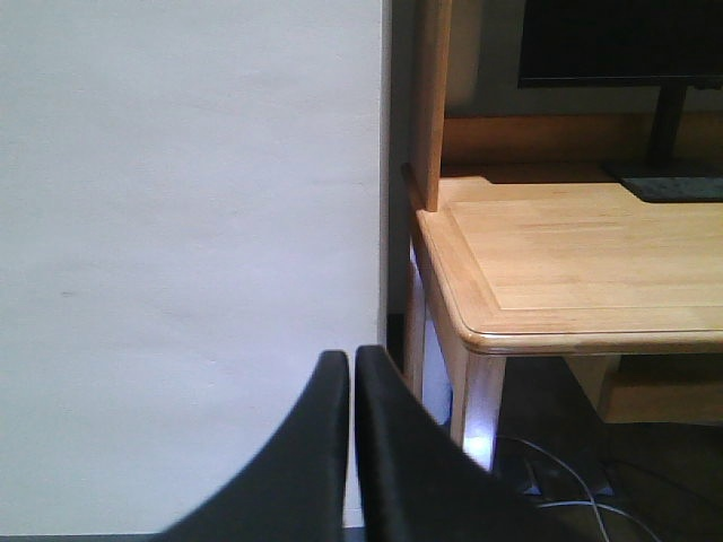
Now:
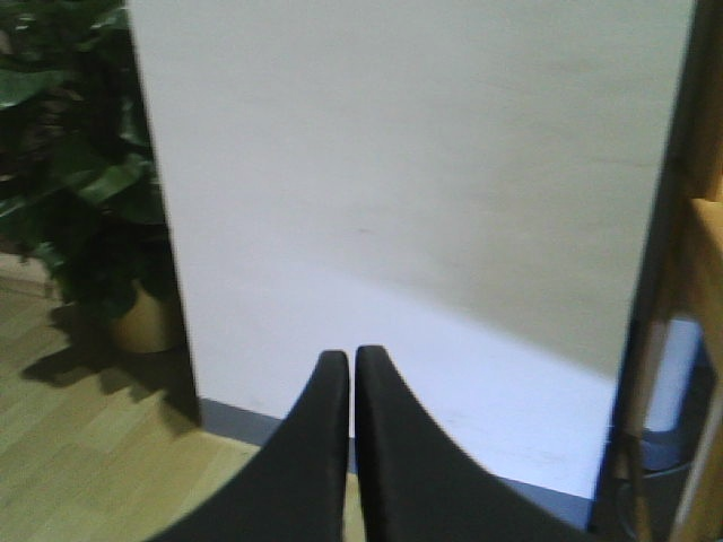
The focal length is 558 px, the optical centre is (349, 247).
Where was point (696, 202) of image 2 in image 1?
[419, 214]
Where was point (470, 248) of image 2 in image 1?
[203, 295]
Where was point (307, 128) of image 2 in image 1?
out of view
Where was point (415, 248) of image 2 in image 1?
[137, 304]
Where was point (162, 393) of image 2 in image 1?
out of view
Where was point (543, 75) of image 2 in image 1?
[241, 90]
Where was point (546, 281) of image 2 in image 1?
[292, 318]
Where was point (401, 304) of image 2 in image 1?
[135, 371]
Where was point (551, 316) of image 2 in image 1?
[305, 354]
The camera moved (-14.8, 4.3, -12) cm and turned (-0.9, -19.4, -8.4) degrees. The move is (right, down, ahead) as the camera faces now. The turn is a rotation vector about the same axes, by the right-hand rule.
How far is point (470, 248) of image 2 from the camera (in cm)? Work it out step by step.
Same point in image 1: (203, 295)
Lens distortion: small
Without the rotation = (203, 295) rotated by (0.9, 19.4, 8.4) degrees = (390, 277)
Parallax in x = 390 − 470 = -80 px
Pixels from centre = 390 − 349 = 41 px
Depth = (focal length × move right − pixels from centre × move ahead) / parallax = (558 × (-14.8) − 41 × (-12)) / (-80) = (-8258.4 − (-492)) / (-80) = -7766.4 / (-80) = 97.1 cm
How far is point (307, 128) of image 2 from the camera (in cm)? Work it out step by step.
Same point in image 1: out of view, so can't triangulate
Estimated depth ≈ 98.2 cm
